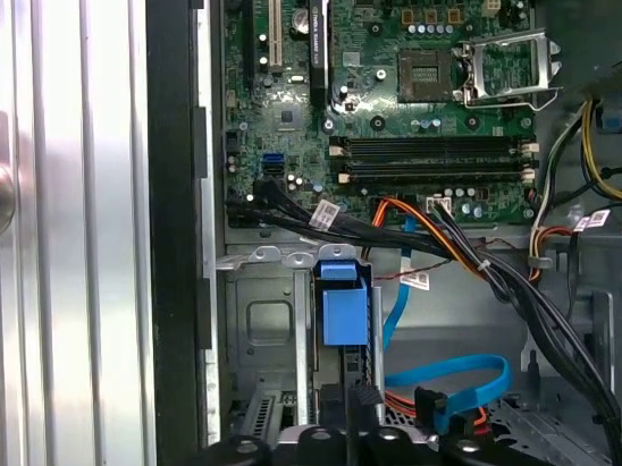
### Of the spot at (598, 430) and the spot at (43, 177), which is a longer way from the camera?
The spot at (43, 177).

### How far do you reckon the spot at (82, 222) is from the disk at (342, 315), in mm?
~262 millimeters.

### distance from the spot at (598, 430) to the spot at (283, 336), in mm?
~229 millimeters.

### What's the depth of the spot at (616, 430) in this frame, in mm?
~232 millimeters.

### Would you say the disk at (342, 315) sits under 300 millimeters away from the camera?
Yes.

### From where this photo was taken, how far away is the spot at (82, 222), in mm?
~371 millimeters.

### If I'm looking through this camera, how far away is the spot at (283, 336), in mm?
~367 millimeters.

